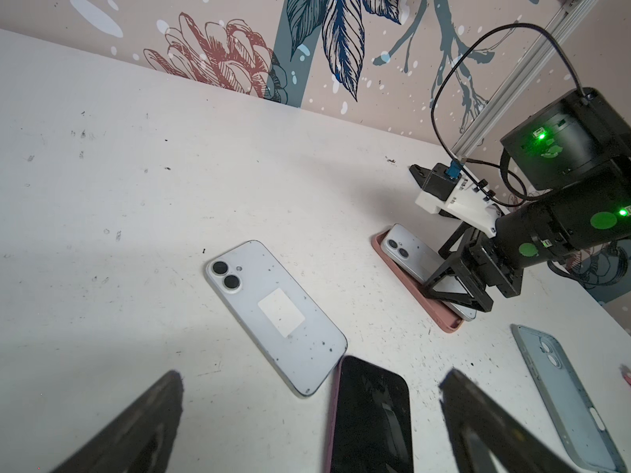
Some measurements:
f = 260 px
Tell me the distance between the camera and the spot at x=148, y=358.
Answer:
around 19.6 cm
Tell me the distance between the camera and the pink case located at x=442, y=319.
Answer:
around 33.4 cm
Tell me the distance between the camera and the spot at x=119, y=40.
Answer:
around 42.5 cm
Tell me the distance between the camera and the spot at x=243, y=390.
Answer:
around 20.7 cm
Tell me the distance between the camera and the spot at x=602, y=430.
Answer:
around 32.5 cm
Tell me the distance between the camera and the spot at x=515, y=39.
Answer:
around 65.4 cm
